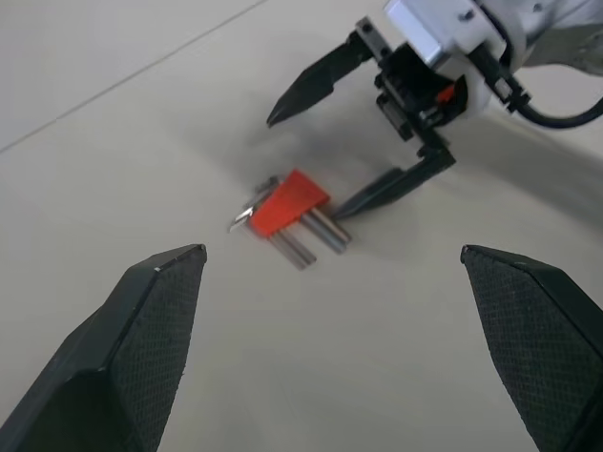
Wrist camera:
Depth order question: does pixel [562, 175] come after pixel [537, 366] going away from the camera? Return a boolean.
true
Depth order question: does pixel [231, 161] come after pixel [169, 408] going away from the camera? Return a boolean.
true
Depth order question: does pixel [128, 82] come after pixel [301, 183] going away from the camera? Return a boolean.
true
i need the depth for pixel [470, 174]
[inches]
10.3
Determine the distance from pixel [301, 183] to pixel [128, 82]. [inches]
6.1
